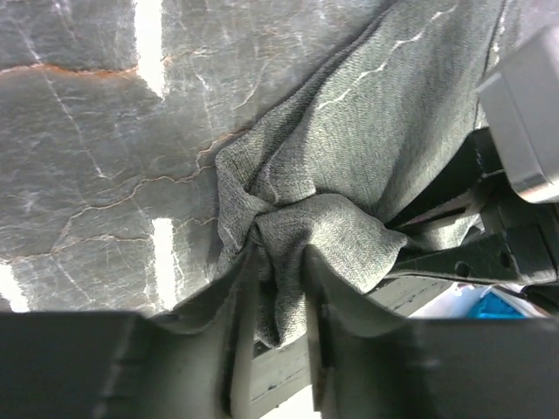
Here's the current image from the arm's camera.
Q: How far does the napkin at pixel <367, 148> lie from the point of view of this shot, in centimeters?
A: It's 18.4 cm away.
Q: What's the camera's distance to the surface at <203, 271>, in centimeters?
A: 16.4 cm or so.
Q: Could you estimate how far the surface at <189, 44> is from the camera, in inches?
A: 4.0 in from the camera.
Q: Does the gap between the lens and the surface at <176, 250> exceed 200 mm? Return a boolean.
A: False
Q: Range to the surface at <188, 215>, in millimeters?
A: Close to 139 mm.
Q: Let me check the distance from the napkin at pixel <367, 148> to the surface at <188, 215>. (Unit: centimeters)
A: It's about 10.1 cm.
